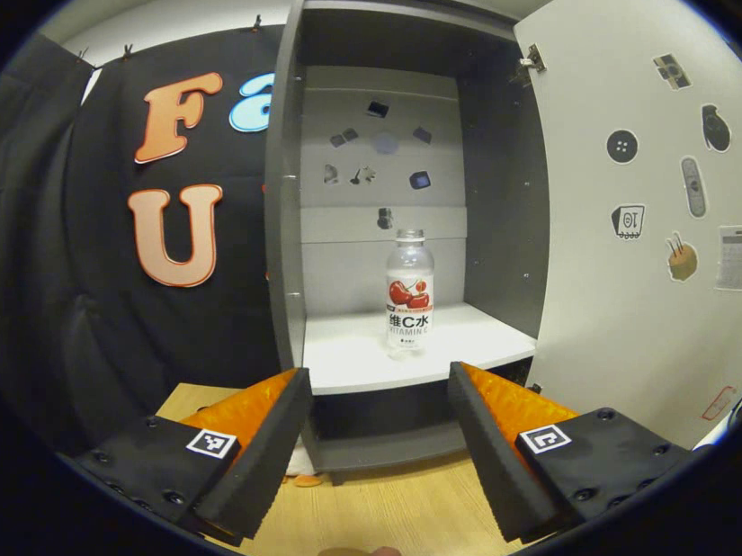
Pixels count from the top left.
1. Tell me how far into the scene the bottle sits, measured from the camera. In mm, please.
Somewhere near 370 millimeters.
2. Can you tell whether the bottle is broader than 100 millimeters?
Nope
